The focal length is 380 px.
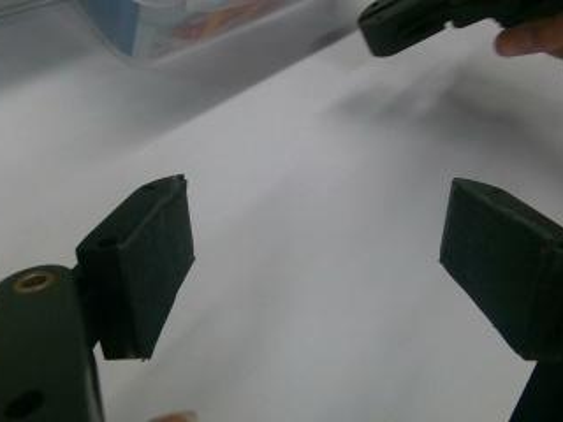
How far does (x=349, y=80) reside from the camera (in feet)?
0.815

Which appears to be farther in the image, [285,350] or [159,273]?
[285,350]

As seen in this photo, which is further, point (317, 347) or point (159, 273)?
point (317, 347)

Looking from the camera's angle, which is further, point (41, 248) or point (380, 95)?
point (380, 95)

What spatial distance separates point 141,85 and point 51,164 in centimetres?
6.3

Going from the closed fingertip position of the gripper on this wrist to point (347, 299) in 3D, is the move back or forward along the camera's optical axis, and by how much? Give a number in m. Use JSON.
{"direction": "forward", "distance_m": 0.061}

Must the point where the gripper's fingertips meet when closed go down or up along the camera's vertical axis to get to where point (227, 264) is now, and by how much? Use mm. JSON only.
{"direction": "down", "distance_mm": 21}

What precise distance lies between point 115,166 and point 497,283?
6.22 inches

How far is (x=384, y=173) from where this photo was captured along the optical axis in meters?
0.216

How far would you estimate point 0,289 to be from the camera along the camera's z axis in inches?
2.74

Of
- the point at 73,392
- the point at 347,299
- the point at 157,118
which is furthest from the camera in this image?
the point at 157,118

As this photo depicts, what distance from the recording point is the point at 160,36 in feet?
0.653

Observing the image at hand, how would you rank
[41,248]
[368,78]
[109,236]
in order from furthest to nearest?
1. [368,78]
2. [41,248]
3. [109,236]

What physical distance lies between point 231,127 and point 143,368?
0.122 meters

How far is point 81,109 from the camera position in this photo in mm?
185

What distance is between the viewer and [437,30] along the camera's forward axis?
0.651 feet

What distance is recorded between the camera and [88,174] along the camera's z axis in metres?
0.170

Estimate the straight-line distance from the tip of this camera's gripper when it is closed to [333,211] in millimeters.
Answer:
84

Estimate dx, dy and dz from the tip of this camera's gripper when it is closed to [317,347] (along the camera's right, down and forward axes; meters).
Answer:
(0.002, 0.055, 0.047)

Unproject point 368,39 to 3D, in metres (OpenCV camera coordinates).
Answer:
(0.047, -0.093, 0.205)

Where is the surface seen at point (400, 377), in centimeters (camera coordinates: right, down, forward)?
(5.1, 7.1, 16.1)

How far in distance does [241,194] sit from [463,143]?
0.517ft

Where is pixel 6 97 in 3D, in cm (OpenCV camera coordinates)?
(-12.6, -5.2, 17.8)

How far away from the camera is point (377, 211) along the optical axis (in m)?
0.201

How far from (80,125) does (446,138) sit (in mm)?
212

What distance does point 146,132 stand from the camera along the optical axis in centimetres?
18.8

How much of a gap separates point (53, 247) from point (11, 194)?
0.030 metres
